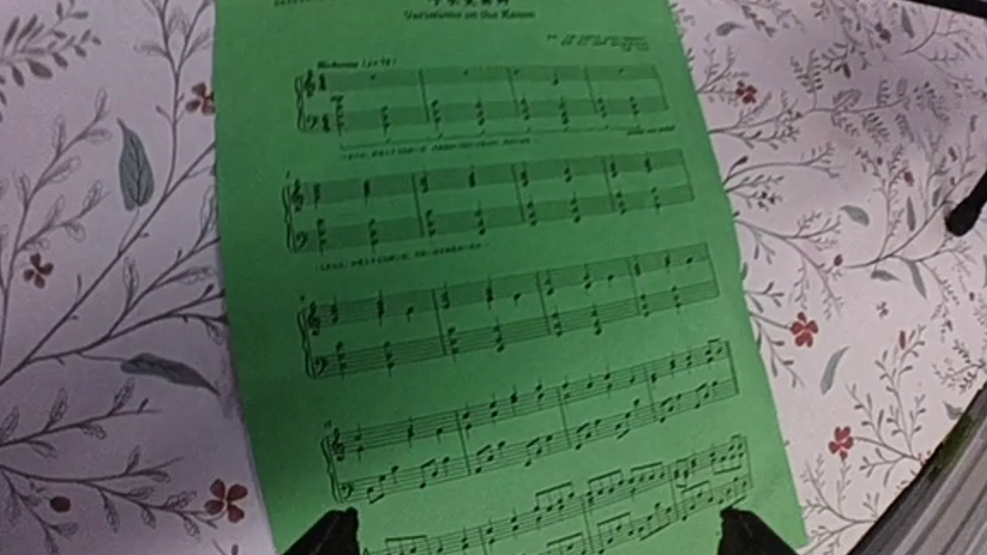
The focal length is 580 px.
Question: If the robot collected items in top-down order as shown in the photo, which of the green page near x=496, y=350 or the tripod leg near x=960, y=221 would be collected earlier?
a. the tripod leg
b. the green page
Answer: a

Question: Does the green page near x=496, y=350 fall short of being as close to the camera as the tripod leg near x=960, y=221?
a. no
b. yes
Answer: a

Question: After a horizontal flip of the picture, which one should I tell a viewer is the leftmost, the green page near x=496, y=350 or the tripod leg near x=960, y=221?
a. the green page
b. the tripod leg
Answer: b

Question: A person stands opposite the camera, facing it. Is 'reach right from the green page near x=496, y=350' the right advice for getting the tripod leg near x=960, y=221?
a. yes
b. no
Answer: b

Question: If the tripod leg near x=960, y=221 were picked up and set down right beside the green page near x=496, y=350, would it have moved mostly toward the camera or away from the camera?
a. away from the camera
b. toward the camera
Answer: b

